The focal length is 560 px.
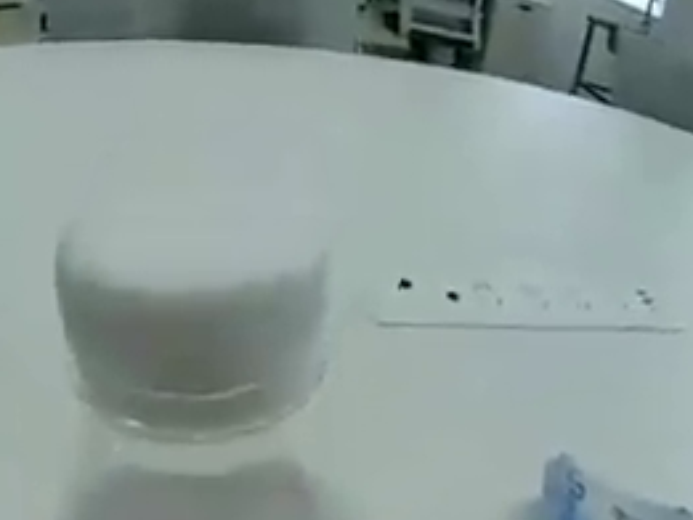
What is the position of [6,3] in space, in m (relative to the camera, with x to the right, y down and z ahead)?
(-2.420, -2.051, 3.381)

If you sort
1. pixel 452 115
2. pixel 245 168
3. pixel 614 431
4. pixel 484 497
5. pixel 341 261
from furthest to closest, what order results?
pixel 452 115
pixel 245 168
pixel 341 261
pixel 614 431
pixel 484 497

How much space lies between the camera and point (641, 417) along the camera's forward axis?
1.032 feet

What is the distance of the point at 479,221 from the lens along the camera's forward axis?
46.2 centimetres

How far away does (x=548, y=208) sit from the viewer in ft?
1.696

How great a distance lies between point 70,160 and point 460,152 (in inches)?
15.10

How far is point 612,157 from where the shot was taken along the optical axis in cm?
70.8

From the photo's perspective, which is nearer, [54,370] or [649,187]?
[54,370]

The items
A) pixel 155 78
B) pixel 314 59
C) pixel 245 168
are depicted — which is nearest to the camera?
pixel 245 168

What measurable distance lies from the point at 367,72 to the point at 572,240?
409mm

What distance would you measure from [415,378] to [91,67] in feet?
1.877

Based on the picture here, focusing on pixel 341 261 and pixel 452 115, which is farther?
pixel 452 115

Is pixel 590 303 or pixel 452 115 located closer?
pixel 590 303

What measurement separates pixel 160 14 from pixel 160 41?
3.95 inches

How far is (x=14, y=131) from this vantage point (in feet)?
1.494

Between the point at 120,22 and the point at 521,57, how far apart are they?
9.168ft

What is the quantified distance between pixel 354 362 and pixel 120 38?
0.746m

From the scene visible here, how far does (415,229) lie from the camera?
0.429m

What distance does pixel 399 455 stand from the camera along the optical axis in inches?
10.15

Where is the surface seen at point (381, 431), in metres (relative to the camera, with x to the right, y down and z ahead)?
(0.019, 0.083, 0.267)

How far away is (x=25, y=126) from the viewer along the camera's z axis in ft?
1.542

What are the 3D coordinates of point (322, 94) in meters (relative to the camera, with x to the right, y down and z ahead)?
(-0.022, -0.196, 0.647)

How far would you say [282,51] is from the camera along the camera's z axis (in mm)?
784
